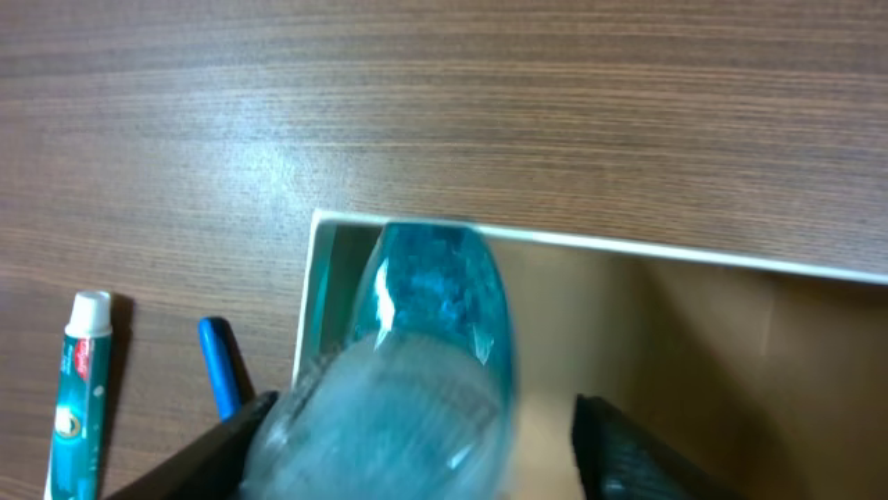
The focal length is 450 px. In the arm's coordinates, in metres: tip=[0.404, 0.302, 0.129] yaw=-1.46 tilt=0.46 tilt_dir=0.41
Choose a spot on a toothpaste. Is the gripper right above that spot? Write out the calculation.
Toothpaste: pixel (72, 477)
Going straight down, the gripper lands at: (480, 319)
Gap right in the image ≈ -0.238 m
Gap up in the image ≈ -0.099 m
Image right, in the arm's axes = (cos(yaw), sin(yaw)) = (cos(-1.46), sin(-1.46)) = (0.111, -0.994)
Image up, in the arm's axes = (-sin(yaw), cos(yaw)) = (0.994, 0.111)
Move = gap right × image right + gap up × image up = -0.238 × (0.111, -0.994) + (-0.099) × (0.994, 0.111) = (-0.125, 0.226) m
Goal = tip + move = (0.404, 0.302) + (-0.125, 0.226) = (0.279, 0.528) m
Length of the move = √((-0.125)² + 0.226²) = 0.258 m
Lined up (within 0.02 m)? 0.258 ≥ 0.02, so no
